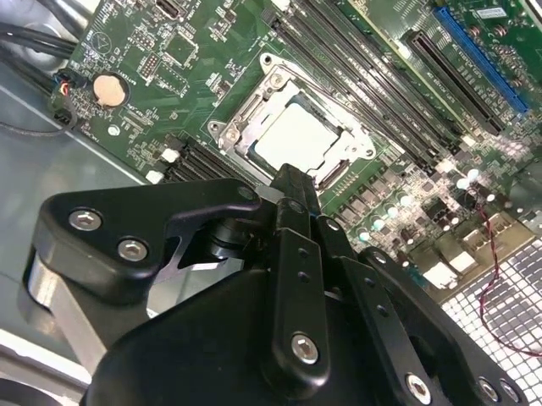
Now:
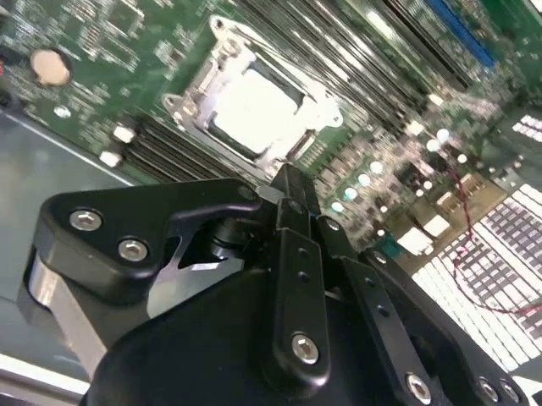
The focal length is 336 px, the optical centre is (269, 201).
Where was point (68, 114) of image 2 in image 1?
[118, 133]
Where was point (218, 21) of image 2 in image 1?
[267, 57]
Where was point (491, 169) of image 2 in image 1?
[519, 210]
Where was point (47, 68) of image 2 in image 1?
[106, 91]
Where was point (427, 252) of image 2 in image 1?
[451, 286]
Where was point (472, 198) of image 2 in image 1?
[499, 237]
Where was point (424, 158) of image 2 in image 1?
[452, 194]
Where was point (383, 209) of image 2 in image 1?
[409, 241]
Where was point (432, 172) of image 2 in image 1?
[459, 208]
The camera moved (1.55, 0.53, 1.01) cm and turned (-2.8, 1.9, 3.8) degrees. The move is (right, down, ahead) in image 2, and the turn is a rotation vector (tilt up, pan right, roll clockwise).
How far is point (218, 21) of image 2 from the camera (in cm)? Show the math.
Match in image 1: (267, 57)
Lens distortion: small
Corrected for the turn = (267, 57) rotated by (2.8, -1.9, -3.8) degrees = (245, 38)
Parallax in x = 245 - 218 = 27 px
Pixels from centre = 245 - 269 = -24 px
Depth = (focal length * move right - pixels from centre * move ahead) / parallax = (336 * 1.55 - (-24) * 1.01) / 27 = (520.8 - (-24.24)) / 27 = 545.04 / 27 = 20.2 cm
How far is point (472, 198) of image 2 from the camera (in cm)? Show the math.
Match in image 1: (499, 237)
Lens distortion: small
Corrected for the turn = (499, 237) rotated by (2.8, -1.9, -3.8) degrees = (484, 205)
Parallax in x = 484 - 472 = 12 px
Pixels from centre = 484 - 269 = 215 px
Depth = (focal length * move right - pixels from centre * move ahead) / parallax = (336 * 1.55 - 215 * 1.01) / 12 = (520.8 - 217.15) / 12 = 303.65 / 12 = 25.3 cm
